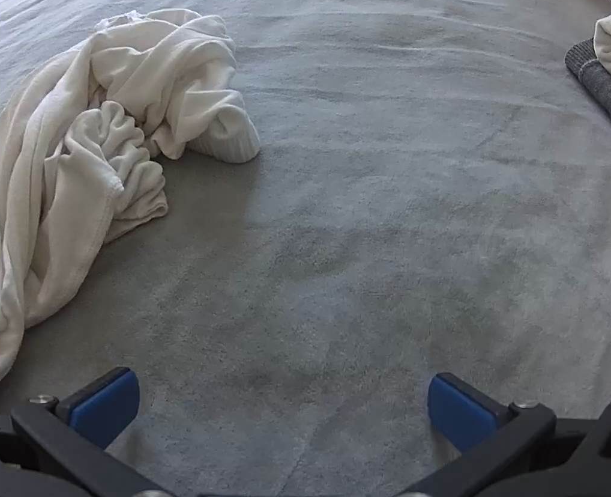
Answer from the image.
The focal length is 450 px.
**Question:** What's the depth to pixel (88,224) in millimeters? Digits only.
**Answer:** 170

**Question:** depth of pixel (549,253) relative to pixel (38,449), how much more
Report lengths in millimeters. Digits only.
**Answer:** 122

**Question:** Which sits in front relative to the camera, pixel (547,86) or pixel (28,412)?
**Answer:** pixel (28,412)

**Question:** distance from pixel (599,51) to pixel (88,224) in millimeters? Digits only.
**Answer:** 364

